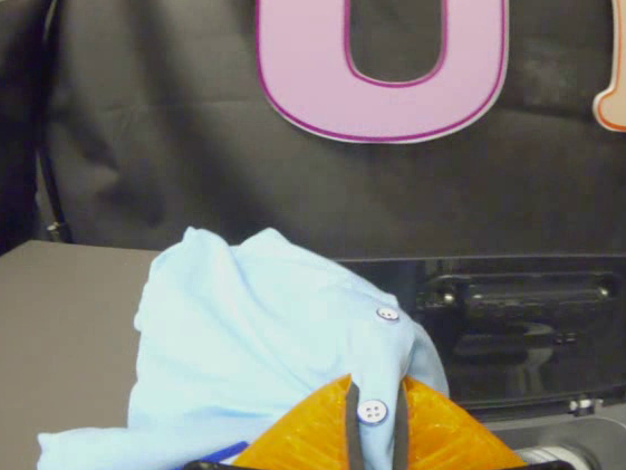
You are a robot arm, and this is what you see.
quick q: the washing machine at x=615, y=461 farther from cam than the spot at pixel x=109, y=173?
No
